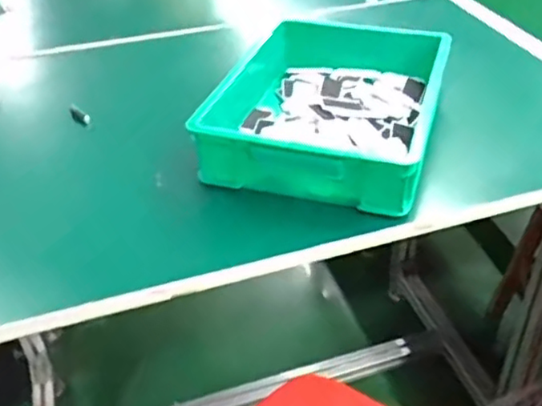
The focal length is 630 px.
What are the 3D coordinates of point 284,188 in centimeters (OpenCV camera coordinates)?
(1.5, -1.6, 70.7)

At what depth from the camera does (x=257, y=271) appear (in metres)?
0.639

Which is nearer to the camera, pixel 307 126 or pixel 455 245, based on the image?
pixel 307 126

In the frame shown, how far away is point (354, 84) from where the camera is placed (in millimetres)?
873

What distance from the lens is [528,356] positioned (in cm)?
107.8

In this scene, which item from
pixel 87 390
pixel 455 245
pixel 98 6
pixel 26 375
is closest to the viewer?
pixel 26 375

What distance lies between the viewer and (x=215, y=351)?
1504mm

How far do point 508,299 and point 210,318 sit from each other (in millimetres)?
738

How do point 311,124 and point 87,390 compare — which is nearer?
point 311,124

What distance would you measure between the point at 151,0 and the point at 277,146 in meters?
1.477

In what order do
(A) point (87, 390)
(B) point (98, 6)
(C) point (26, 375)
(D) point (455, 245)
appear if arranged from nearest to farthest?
(C) point (26, 375) < (A) point (87, 390) < (D) point (455, 245) < (B) point (98, 6)

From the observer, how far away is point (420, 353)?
4.228 feet

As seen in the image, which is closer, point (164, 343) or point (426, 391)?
point (426, 391)

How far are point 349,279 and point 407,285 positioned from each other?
5.51 inches

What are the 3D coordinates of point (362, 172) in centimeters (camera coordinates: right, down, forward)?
(9.6, -3.2, 66.1)

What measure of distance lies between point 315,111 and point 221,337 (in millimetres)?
837

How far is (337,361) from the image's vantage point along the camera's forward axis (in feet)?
4.339

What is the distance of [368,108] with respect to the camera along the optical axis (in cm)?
81.7

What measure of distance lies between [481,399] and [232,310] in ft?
1.929

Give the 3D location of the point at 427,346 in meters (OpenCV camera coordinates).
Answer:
(0.321, 0.294, 1.283)

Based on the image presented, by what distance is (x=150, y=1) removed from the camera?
1.982 meters

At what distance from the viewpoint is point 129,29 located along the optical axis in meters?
2.134

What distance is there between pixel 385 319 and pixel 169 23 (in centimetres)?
115.5
